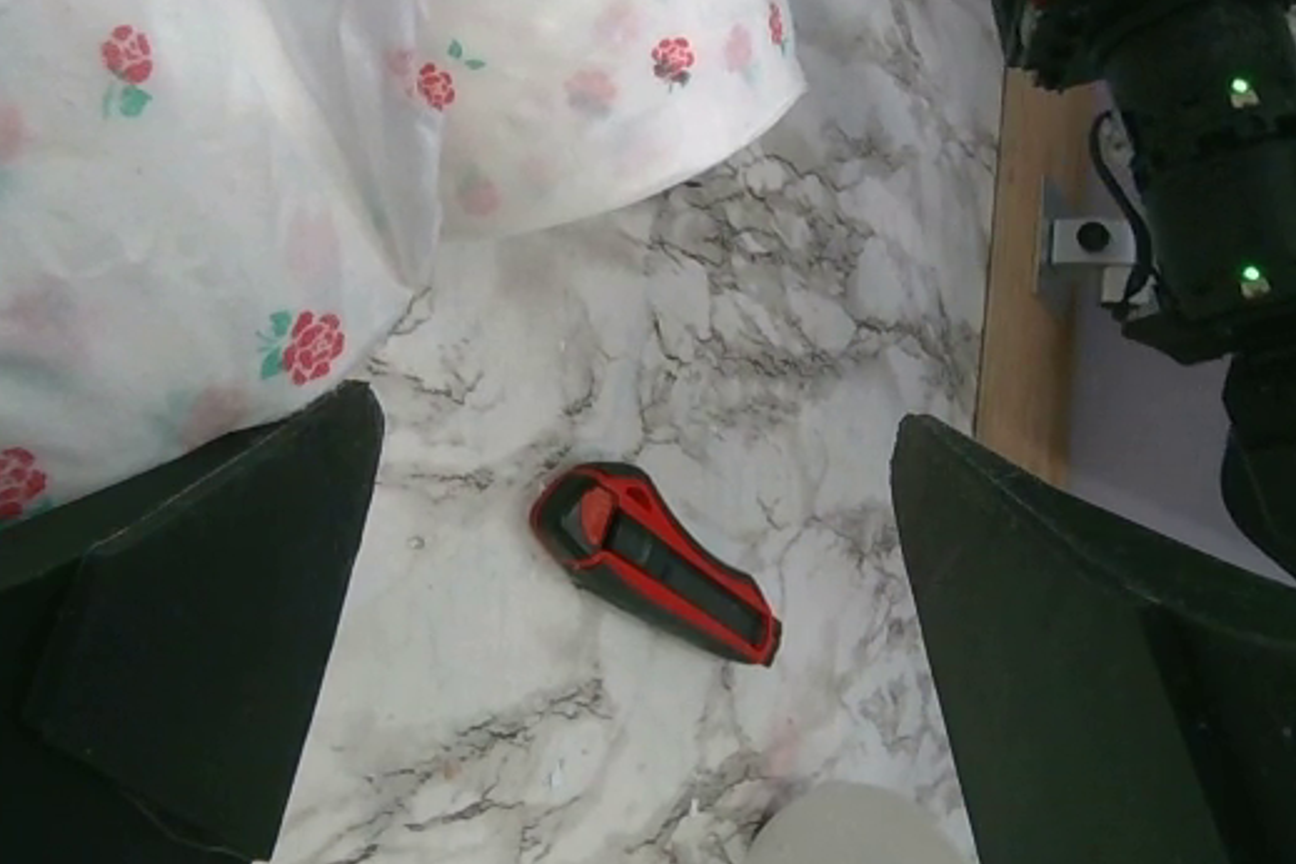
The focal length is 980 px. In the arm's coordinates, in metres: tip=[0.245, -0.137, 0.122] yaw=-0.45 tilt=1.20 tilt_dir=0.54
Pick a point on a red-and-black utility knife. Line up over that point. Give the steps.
Red-and-black utility knife: at (600, 518)
Spot straight below the gripper: (196, 410)
Error right in the image ≈ 0.123 m
Error up in the image ≈ -0.041 m
Image right, in the arm's axes = (cos(yaw), sin(yaw)) = (cos(-0.45), sin(-0.45)) = (0.900, -0.435)
Image up, in the arm's axes = (-sin(yaw), cos(yaw)) = (0.435, 0.900)
Move = error right × image right + error up × image up = 0.123 × (0.900, -0.435) + (-0.041) × (0.435, 0.900) = (0.093, -0.090) m
Goal = tip + move = (0.245, -0.137) + (0.093, -0.090) = (0.338, -0.227) m
Length of the move = √(0.093² + (-0.090)²) = 0.129 m
Lined up to begin with (within 0.02 m)? 0.129 ≥ 0.02, so no
